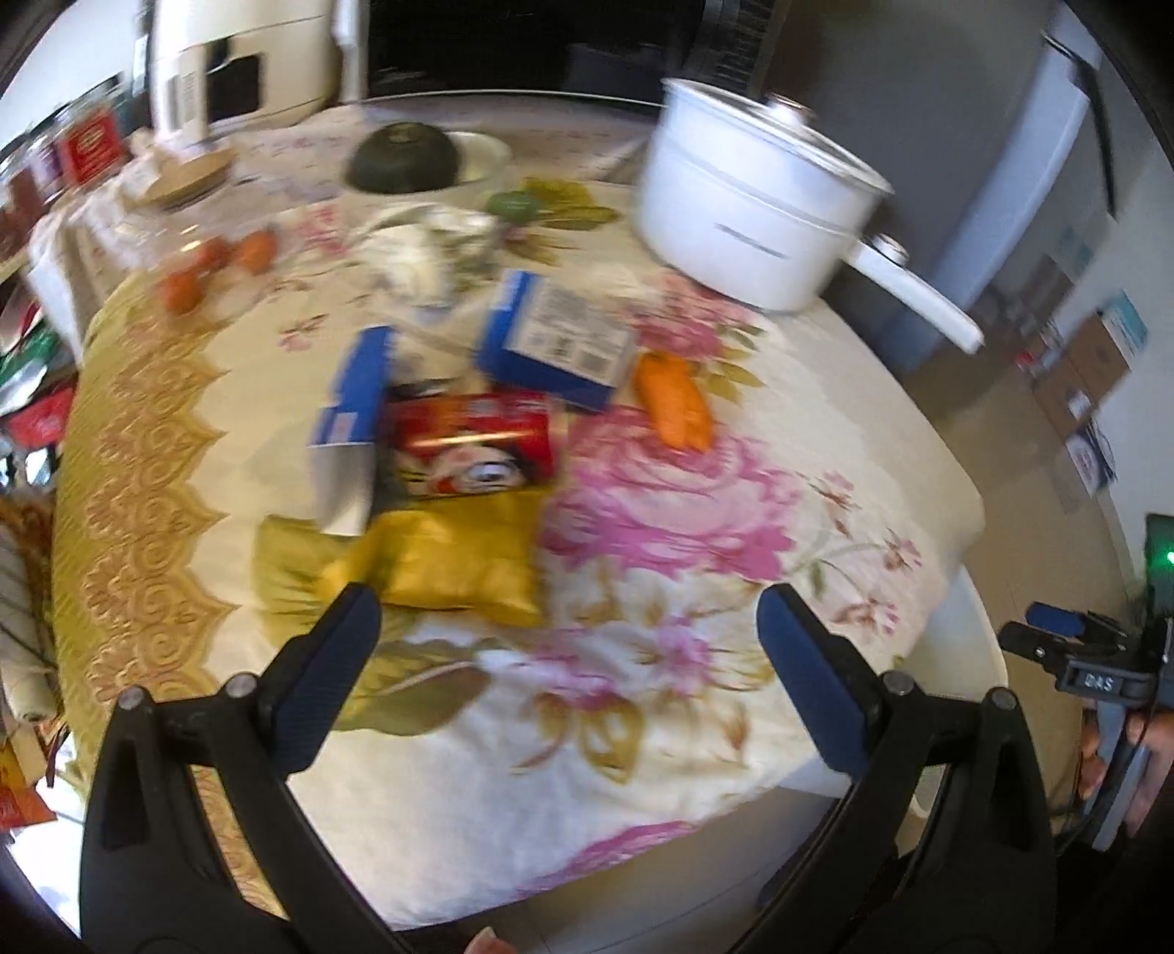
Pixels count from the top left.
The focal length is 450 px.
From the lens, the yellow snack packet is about 8 inches away.
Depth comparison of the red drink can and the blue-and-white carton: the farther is the red drink can.
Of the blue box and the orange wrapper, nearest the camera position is the blue box.
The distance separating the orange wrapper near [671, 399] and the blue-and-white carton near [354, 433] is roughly 8 inches.
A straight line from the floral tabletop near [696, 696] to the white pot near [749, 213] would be 14 inches long.
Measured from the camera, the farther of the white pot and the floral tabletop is the white pot.
